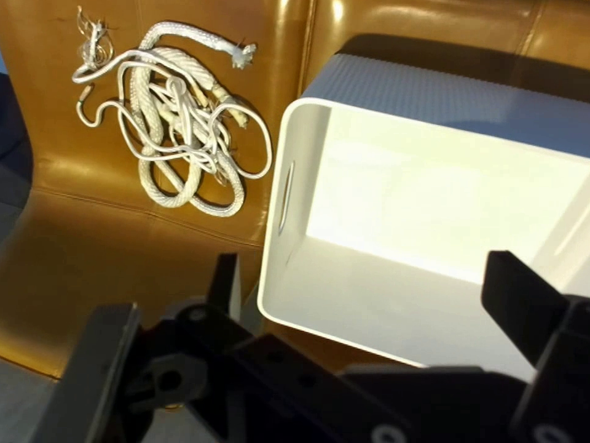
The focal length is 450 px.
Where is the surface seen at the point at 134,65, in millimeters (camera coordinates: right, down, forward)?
(-202, -197, 564)

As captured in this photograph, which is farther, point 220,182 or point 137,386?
point 220,182

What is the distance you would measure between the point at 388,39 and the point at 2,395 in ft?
2.320

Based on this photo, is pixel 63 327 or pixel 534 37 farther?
pixel 63 327

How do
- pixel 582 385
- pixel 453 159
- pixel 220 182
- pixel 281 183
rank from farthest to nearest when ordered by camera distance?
pixel 220 182 > pixel 453 159 > pixel 281 183 > pixel 582 385

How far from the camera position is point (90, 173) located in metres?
0.707

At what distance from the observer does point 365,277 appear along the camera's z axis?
0.619 meters

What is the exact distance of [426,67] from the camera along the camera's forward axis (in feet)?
1.581

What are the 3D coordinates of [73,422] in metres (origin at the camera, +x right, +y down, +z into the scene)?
(-0.038, 0.035, 0.077)

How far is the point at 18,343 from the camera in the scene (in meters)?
0.581

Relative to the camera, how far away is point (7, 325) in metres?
0.592

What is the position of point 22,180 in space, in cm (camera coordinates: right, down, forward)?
(-110.3, -16.6, 179.7)

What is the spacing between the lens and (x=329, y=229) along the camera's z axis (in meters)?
0.641

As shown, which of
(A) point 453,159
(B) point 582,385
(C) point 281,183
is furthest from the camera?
(A) point 453,159

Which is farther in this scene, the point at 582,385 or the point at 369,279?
the point at 369,279

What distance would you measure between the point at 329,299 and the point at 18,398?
1.568ft

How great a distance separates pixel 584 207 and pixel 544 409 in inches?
20.95

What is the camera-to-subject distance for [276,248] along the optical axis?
506 millimetres

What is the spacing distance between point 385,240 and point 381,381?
54.5 cm

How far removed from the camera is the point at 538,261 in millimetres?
585

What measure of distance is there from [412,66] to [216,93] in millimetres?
233

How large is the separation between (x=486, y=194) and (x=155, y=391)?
52.7 centimetres

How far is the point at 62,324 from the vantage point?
60.0 centimetres
